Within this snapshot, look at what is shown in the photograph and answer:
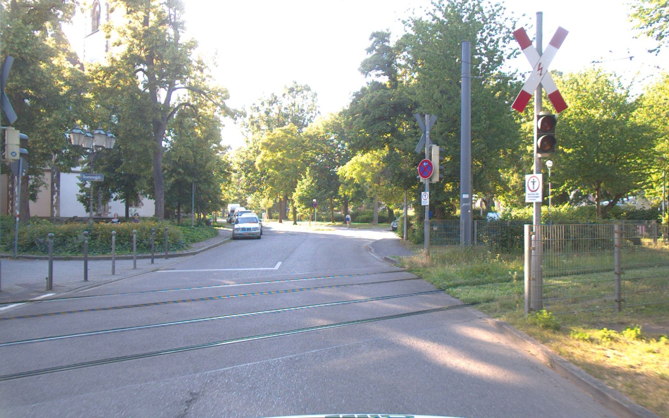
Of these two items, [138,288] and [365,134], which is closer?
[138,288]

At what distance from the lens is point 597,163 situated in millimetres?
26574

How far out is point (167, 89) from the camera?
3002 cm

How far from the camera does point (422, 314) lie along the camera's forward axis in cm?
837

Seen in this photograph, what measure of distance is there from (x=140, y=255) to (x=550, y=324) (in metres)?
15.2

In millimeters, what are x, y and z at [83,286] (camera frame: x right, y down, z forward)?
(-5132, 1548, 11246)

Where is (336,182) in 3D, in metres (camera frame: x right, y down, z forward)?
(-0.46, -2.87, 74.47)

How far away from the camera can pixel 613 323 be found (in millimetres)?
7422

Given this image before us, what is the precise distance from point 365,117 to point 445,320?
17.4 meters

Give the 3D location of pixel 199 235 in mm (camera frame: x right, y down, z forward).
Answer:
(-7206, 1442, 28830)

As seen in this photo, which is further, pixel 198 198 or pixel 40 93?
pixel 198 198

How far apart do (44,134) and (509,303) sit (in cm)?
2221

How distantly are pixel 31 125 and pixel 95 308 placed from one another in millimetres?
20205

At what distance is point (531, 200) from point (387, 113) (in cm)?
2261

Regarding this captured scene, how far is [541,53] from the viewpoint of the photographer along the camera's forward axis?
842 centimetres

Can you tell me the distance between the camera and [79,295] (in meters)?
10.1

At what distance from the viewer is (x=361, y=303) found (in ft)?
30.9

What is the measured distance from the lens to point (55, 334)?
6890mm

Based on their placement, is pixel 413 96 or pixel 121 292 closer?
pixel 121 292

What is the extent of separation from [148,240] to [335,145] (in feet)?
181

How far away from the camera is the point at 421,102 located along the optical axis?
20.8 meters

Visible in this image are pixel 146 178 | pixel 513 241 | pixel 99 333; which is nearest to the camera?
pixel 99 333

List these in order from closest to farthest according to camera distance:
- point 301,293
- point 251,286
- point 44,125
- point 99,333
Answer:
point 99,333
point 301,293
point 251,286
point 44,125
